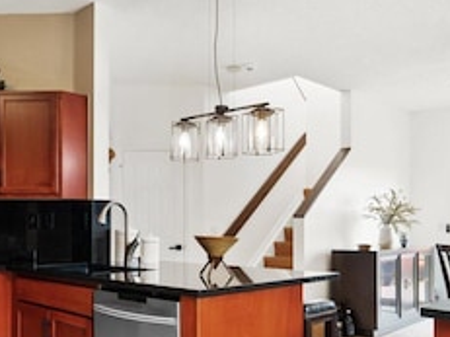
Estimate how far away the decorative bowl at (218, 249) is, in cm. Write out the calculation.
Endpoints: (195, 240), (237, 240)
Real size ~ 22.3 cm
Size in pixels = 237 - 195 = 42 px
Focal length ~ 520 px
Depth = focal length * real size / size in pixels = 520 * 22.3 / 42 = 276.1 cm
